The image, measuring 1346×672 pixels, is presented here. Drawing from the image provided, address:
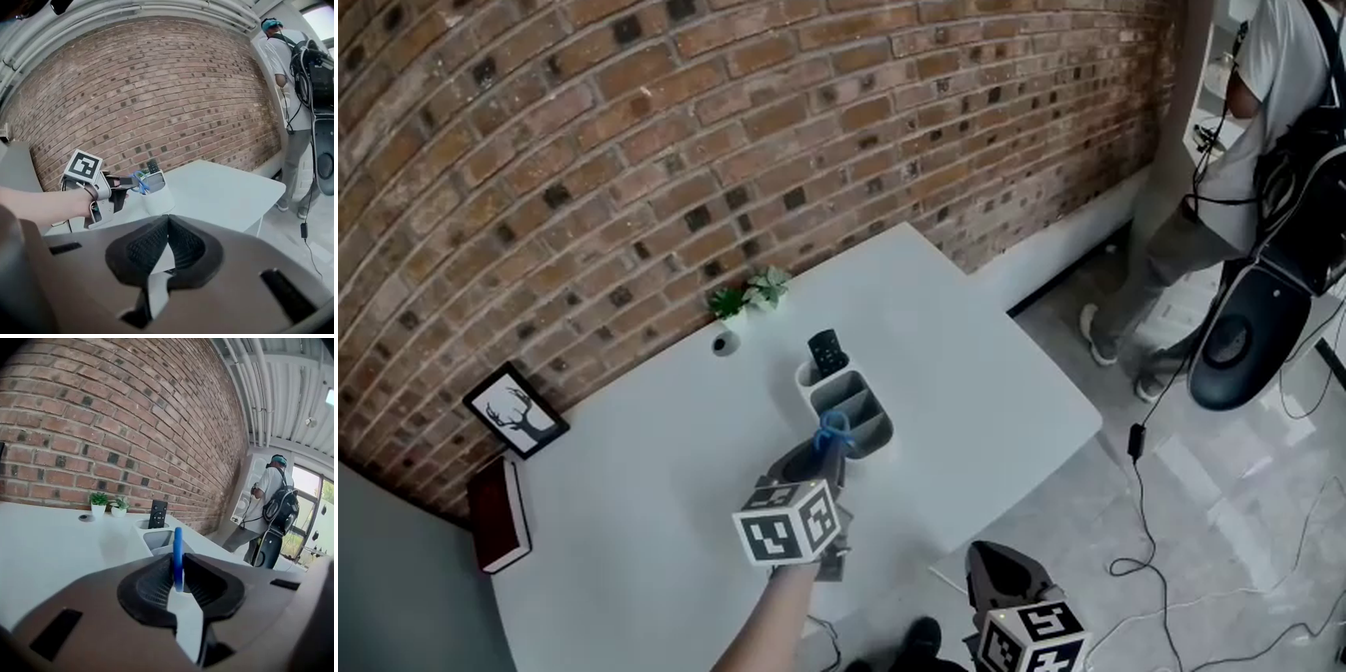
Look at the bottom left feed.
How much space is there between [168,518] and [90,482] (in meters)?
0.435

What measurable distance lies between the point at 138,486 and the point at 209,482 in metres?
0.776

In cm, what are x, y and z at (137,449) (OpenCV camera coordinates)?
(-14.1, -25.3, 41.8)

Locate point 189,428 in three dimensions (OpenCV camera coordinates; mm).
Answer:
(136, -503, 542)

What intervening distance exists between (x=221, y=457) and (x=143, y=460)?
941 mm

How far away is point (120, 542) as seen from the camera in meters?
0.267

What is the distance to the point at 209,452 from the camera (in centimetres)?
77.6

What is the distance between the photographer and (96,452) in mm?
321

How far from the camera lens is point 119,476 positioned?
417 millimetres

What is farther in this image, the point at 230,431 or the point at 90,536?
the point at 230,431

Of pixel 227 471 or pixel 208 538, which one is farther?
pixel 208 538

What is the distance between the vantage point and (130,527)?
0.367 metres

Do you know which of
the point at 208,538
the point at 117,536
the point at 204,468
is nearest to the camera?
the point at 117,536

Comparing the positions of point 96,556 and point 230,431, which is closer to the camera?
point 96,556

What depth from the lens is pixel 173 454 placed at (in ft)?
1.808

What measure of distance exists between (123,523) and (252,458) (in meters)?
1.881

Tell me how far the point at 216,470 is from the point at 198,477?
36.5 centimetres

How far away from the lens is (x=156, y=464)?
513mm

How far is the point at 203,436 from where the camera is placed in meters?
0.644

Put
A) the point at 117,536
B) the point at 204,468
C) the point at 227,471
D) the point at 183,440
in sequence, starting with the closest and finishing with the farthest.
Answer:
the point at 117,536 → the point at 183,440 → the point at 204,468 → the point at 227,471

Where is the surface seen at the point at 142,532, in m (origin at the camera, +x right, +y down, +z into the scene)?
(-0.044, 0.050, 0.173)

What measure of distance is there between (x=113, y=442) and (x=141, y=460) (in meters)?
0.151

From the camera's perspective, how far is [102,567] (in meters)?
0.171
